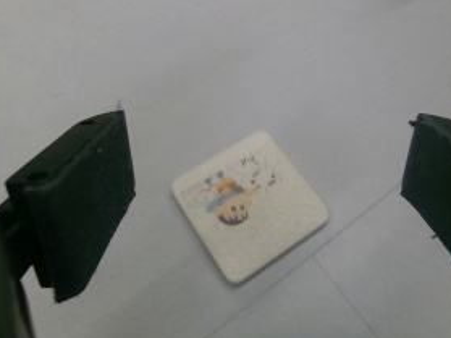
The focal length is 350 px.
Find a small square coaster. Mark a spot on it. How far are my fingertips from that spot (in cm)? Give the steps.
Where the fingertips would meet: pixel (261, 149), depth ≈ 10.8 cm
Small square coaster: pixel (251, 206), depth ≈ 16.3 cm
Ahead = object depth − fingertip depth = 16.3 − 10.8 = 5.5 cm
Right of the fingertips ≈ -0.2 cm
Down from the fingertips ≈ 2.4 cm
Distance = √(ahead² + right² + down²) = √(5.5² + (-0.2)² + 2.4²) = 6.0 cm
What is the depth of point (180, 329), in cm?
14.7
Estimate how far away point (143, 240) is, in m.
0.162
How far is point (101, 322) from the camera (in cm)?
14.7
